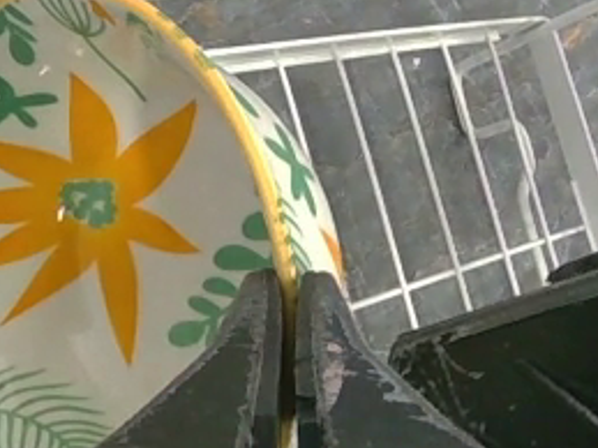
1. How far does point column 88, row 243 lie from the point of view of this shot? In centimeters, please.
19.8 centimetres
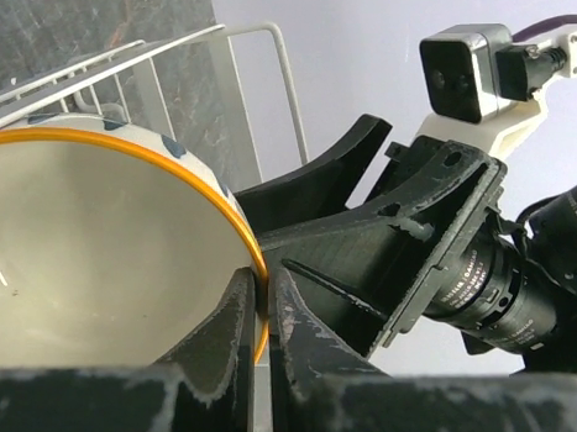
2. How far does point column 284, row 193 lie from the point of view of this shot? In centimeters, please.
25.0 centimetres
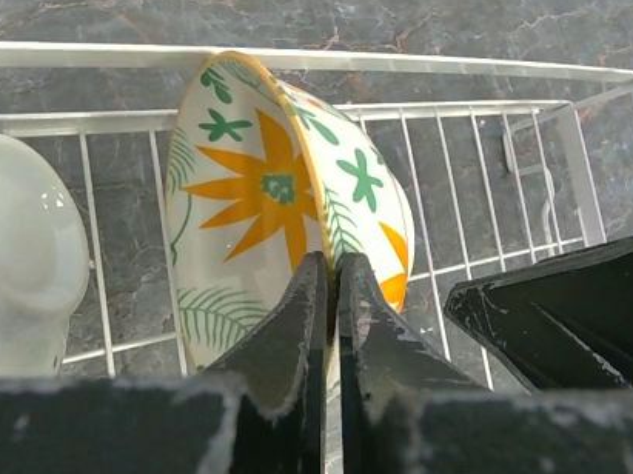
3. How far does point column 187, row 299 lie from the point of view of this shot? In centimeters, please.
21.2 centimetres
